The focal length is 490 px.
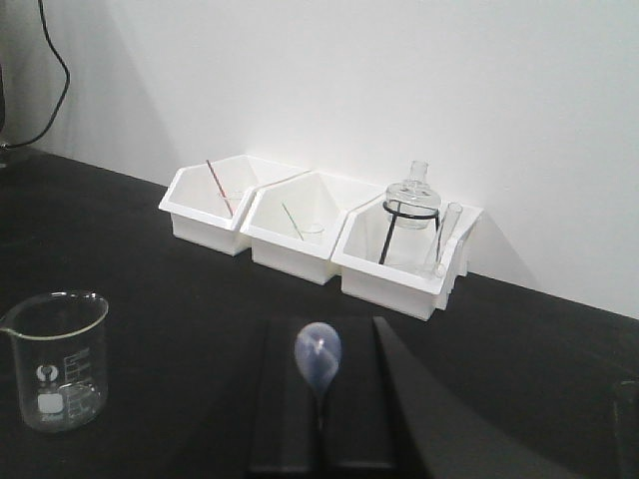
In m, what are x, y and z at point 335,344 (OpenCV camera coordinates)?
(0.003, 0.024, 0.100)

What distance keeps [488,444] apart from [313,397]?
0.101 ft

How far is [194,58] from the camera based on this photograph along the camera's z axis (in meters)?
0.985

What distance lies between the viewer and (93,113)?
3.806 ft

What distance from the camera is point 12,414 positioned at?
0.432 m

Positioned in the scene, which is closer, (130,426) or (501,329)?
(130,426)

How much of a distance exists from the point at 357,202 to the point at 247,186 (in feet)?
0.737

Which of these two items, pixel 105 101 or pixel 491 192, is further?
pixel 105 101

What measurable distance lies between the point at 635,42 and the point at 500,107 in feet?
0.597

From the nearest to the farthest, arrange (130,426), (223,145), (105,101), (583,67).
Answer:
1. (130,426)
2. (583,67)
3. (223,145)
4. (105,101)

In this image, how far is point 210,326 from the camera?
593 mm

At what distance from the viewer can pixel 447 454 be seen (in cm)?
6.8

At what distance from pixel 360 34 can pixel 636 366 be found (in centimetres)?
61.9

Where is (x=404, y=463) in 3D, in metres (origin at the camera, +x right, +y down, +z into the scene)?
(0.013, 0.035, 0.073)

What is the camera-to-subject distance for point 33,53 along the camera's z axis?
47.53 inches

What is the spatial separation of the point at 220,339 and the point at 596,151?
0.572 meters

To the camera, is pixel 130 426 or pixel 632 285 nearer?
pixel 130 426

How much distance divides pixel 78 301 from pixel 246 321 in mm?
212

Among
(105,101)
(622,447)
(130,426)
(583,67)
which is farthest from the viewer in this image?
(105,101)

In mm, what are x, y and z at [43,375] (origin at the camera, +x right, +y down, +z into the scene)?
(-219, 120, 393)

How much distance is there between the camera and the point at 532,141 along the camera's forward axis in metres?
0.733

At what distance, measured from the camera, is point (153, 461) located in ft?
1.312

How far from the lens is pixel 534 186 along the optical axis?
0.747 m
